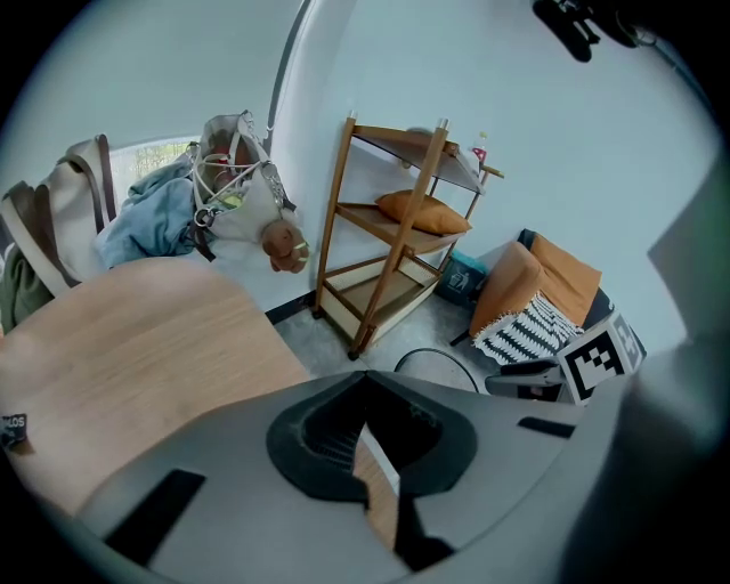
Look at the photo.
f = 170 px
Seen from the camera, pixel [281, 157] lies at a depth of 40.0 cm.
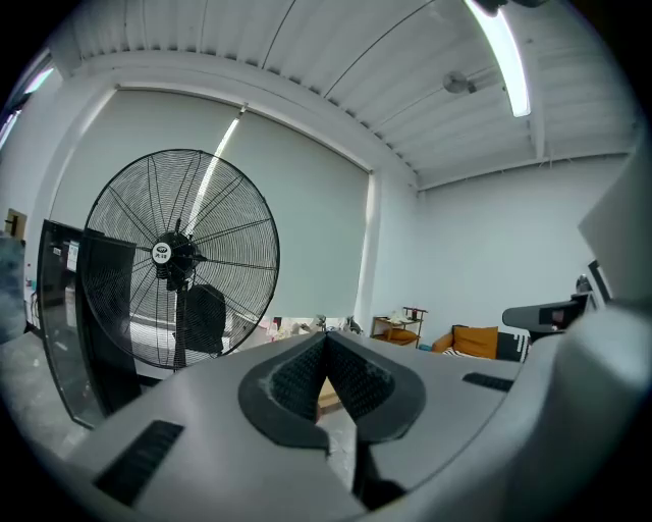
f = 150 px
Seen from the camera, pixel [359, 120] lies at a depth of 142.9 cm.
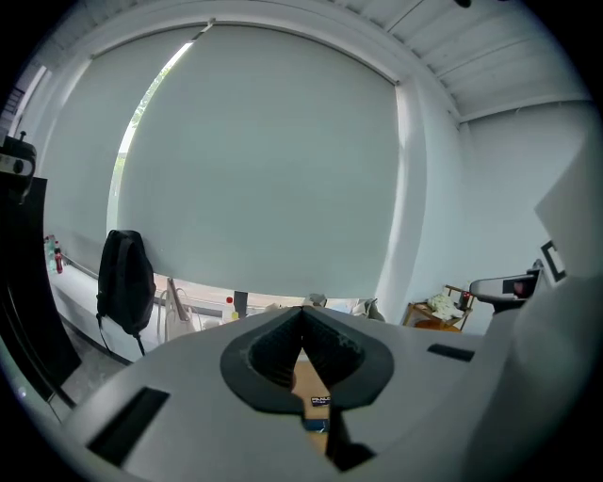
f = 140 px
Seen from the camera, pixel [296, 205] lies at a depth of 67.5 cm.
